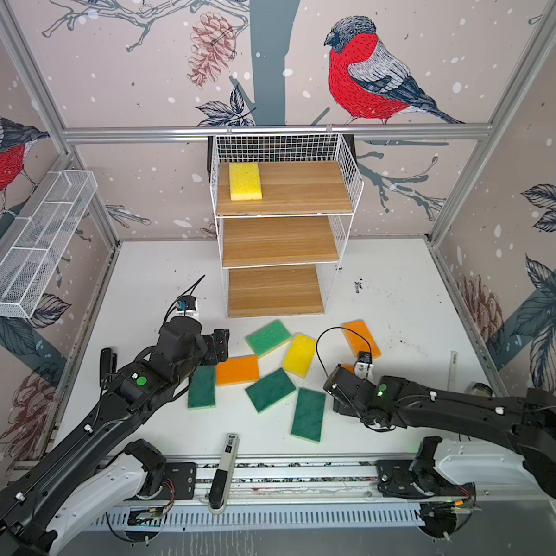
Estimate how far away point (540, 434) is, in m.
0.42
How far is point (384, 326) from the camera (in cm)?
100.2
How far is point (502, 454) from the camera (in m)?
0.52
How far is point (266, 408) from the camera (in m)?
0.84
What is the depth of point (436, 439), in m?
0.67
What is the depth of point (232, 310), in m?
1.02
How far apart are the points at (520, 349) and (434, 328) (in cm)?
20.1
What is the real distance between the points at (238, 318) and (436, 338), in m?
0.58
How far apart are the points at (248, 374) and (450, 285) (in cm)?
76.8
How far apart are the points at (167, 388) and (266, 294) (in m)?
0.55
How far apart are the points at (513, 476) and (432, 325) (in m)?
0.55
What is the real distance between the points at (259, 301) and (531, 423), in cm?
70.1
